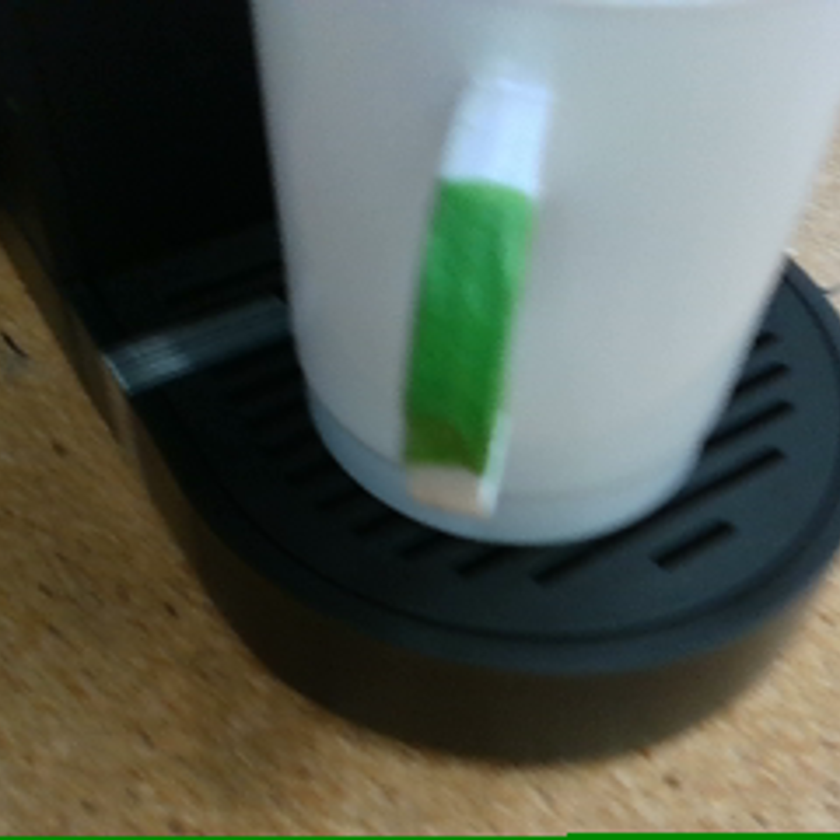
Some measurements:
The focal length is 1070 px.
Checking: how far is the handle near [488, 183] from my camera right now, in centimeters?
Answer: 8.4 centimeters
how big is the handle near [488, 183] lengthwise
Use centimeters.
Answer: 3.8 centimeters
